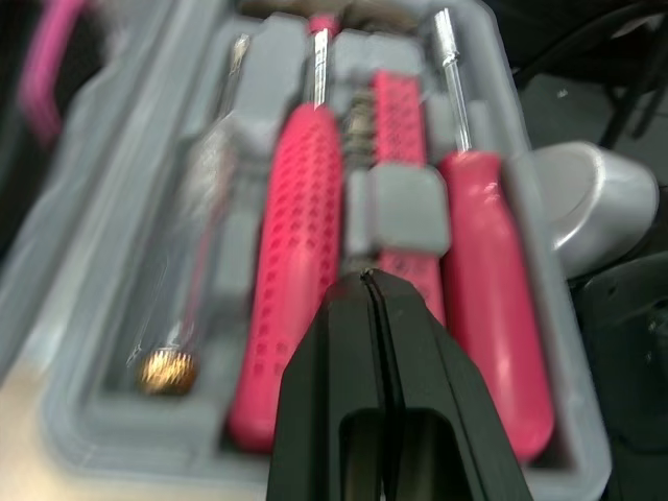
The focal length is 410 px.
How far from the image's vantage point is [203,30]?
0.14 metres

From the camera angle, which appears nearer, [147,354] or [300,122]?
[147,354]

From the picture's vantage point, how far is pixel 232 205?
0.364ft

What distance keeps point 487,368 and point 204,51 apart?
0.417ft

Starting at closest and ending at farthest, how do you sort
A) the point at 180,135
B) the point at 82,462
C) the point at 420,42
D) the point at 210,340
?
the point at 82,462 → the point at 210,340 → the point at 180,135 → the point at 420,42

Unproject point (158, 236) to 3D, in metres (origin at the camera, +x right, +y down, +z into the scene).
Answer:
(-0.043, -0.004, 0.101)

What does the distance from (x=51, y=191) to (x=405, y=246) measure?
0.284 feet

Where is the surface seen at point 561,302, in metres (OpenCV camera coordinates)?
(0.068, 0.015, 0.121)

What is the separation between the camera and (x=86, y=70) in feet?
0.40

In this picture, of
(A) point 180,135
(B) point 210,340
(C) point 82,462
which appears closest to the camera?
(C) point 82,462

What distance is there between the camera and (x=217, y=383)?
88mm

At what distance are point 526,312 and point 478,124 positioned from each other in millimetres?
76

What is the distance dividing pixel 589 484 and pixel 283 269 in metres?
0.08

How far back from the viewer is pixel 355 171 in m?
0.12

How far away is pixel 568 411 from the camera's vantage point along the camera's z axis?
9.7cm

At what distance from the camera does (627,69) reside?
0.86 metres

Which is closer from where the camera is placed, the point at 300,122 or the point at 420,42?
the point at 300,122

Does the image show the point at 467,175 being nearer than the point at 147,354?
No

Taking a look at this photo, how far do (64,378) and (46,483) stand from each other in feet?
0.06

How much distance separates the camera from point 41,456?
0.229 feet

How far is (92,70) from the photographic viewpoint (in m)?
0.12

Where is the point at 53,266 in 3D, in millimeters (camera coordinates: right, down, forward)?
(-59, 3, 88)

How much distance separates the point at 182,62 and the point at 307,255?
0.257 ft
